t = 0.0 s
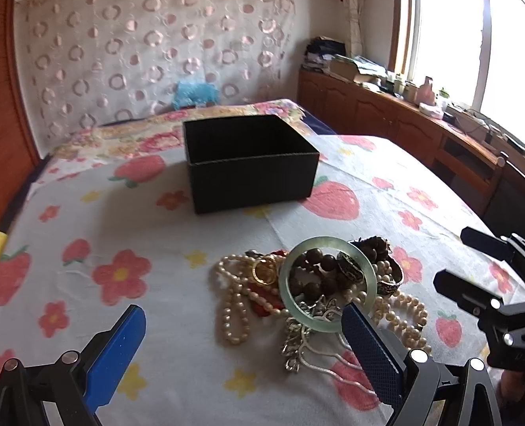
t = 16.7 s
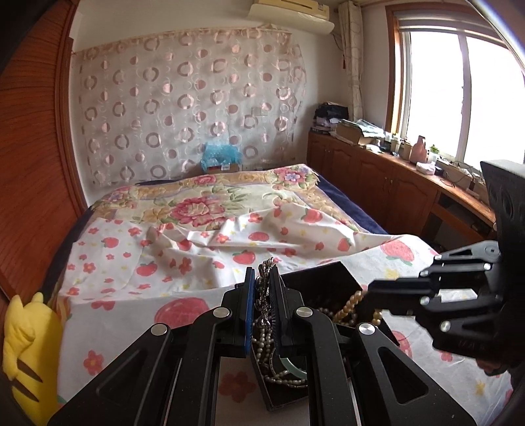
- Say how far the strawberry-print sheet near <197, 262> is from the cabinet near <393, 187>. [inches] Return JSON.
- {"answer_in": 53}
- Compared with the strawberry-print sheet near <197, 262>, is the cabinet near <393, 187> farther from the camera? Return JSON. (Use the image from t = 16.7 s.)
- {"answer": true}
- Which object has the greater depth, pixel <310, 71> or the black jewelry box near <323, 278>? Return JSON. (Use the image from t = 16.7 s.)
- {"answer": "pixel <310, 71>"}
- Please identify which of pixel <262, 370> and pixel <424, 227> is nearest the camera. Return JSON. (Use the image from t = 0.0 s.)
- {"answer": "pixel <262, 370>"}
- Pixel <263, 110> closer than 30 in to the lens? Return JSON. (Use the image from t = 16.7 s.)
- {"answer": false}
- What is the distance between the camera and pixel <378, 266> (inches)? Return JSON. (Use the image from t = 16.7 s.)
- {"answer_in": 12}
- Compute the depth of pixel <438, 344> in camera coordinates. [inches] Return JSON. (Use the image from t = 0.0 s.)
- {"answer_in": 6}
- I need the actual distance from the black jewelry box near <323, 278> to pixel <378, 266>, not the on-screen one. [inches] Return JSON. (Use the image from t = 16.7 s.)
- {"answer_in": 6}
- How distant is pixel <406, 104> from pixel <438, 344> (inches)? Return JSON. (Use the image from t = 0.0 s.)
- {"answer_in": 62}
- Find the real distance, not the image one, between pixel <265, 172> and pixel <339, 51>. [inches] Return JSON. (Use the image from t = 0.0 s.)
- {"answer_in": 87}
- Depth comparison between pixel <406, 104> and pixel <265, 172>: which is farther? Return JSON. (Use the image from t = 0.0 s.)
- {"answer": "pixel <406, 104>"}
